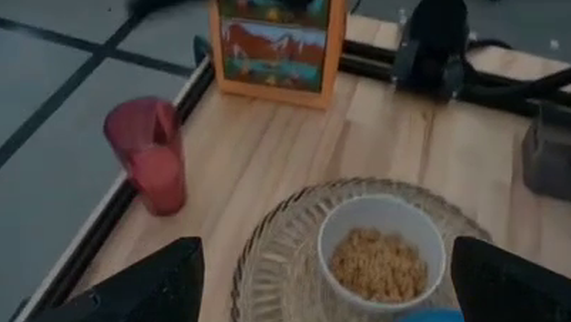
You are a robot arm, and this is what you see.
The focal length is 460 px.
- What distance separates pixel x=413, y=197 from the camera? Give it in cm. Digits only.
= 67.9
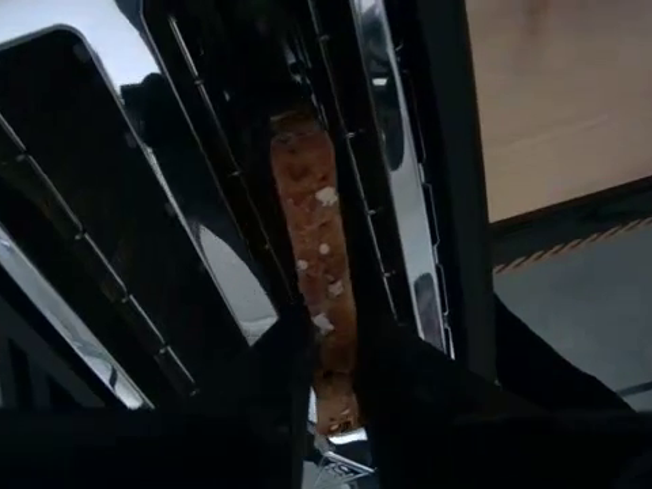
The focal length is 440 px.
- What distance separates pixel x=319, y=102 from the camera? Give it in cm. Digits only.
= 9.8
